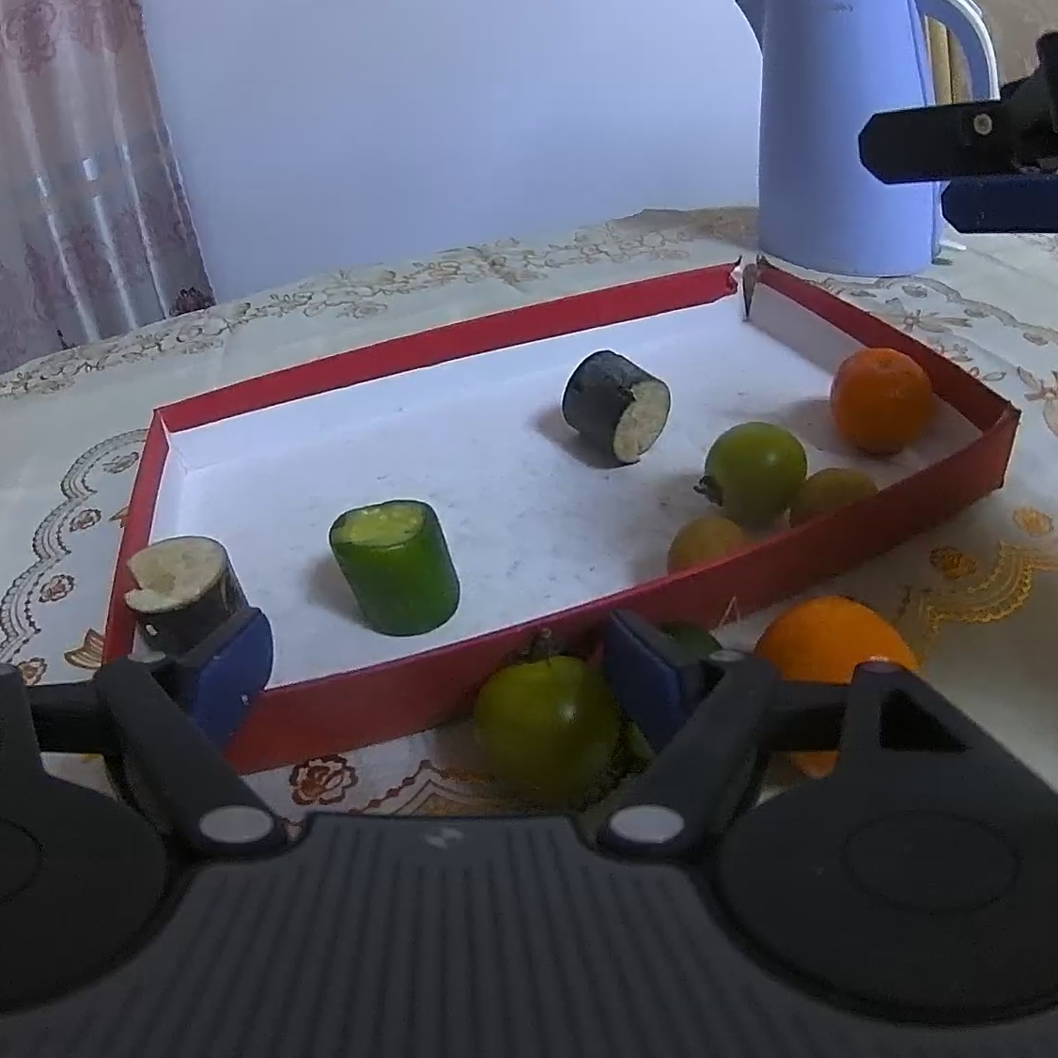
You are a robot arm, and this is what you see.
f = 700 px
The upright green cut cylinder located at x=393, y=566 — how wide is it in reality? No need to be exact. 3 centimeters
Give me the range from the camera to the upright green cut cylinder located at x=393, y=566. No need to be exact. 19 centimeters
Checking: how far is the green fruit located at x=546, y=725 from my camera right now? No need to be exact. 14 centimeters
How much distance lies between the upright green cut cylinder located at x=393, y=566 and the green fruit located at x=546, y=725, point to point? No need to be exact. 7 centimeters
